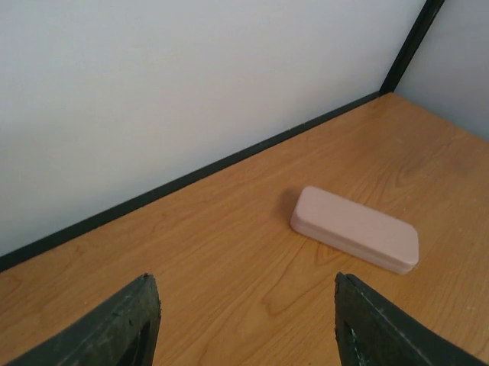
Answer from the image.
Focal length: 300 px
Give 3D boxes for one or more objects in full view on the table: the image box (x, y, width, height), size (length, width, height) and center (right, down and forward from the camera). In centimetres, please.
1. pink rectangular block: [290, 186, 129, 88], [16.0, 6.9, 3.1], [14.4, 6.4, 40.1] cm

